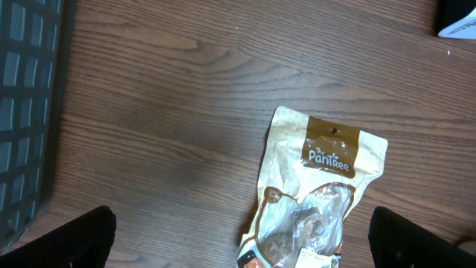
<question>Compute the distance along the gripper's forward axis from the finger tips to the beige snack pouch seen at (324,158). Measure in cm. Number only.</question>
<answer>17.7</answer>
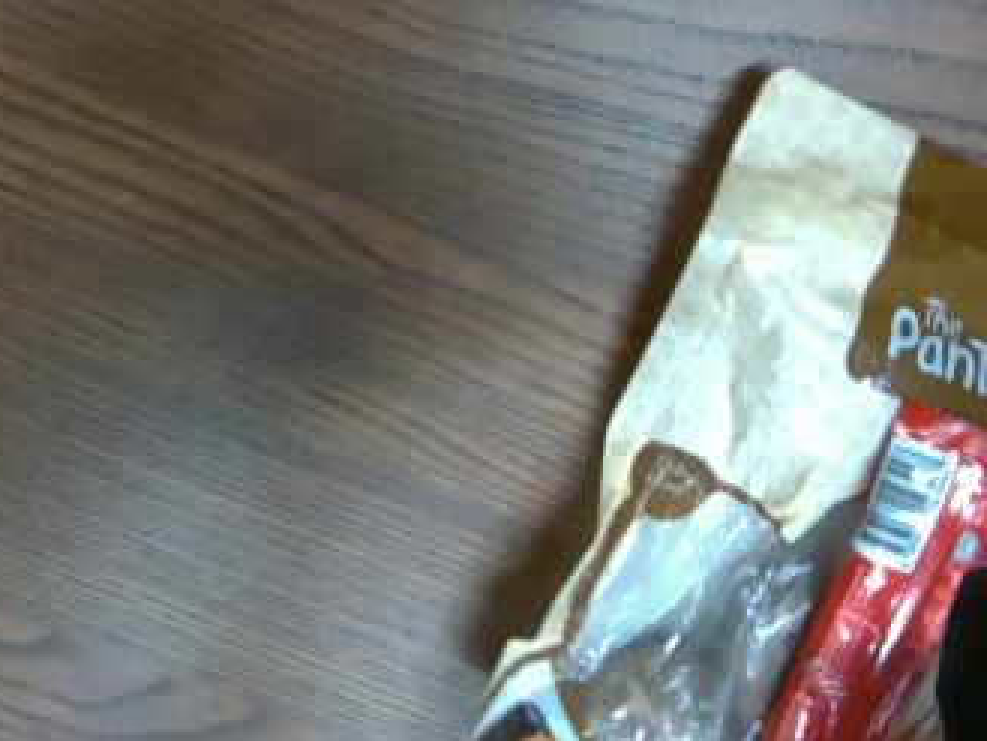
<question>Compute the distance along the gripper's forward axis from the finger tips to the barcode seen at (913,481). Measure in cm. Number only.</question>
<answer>13.1</answer>
